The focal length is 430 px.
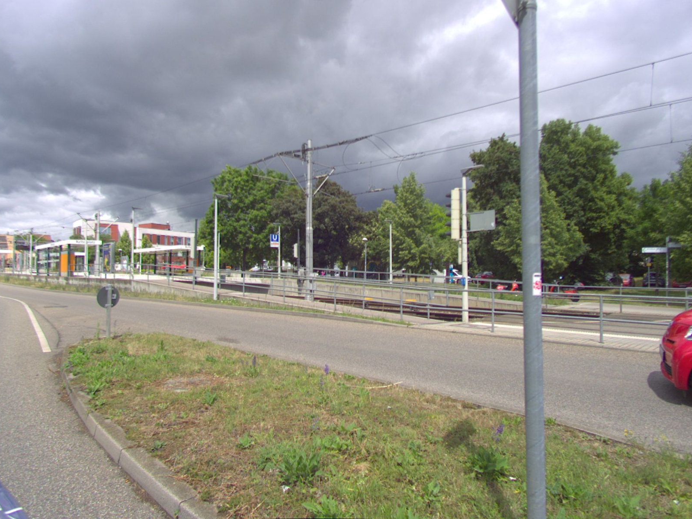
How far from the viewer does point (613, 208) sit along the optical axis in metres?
33.8

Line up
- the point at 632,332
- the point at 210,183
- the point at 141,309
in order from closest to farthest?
the point at 632,332 < the point at 141,309 < the point at 210,183

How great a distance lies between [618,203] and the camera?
34074 millimetres

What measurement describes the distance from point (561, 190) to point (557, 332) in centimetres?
2558

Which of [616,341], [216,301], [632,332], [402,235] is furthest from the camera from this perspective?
[402,235]

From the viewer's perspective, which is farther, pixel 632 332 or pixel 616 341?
pixel 632 332

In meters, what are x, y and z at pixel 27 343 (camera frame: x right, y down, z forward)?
(-6.08, 1.56, 7.90)

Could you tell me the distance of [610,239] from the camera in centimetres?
3351

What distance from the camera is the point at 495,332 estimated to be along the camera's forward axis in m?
9.39

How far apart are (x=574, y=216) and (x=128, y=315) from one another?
3051 cm

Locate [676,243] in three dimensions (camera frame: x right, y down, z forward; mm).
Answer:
(16688, -789, 22904)

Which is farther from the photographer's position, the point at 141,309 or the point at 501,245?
the point at 501,245

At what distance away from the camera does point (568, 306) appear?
18.1 meters

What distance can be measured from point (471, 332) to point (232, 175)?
146 feet

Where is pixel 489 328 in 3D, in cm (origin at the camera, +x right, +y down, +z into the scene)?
(338, 158, 1043)

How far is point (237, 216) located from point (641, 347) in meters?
43.3

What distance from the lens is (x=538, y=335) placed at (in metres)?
9.27

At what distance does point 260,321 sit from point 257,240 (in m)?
33.1

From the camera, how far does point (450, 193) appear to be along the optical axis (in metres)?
12.3

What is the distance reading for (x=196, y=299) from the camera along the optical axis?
663 inches

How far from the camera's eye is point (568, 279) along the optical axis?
33230mm

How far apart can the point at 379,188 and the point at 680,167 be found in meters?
16.0

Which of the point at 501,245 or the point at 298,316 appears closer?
the point at 298,316
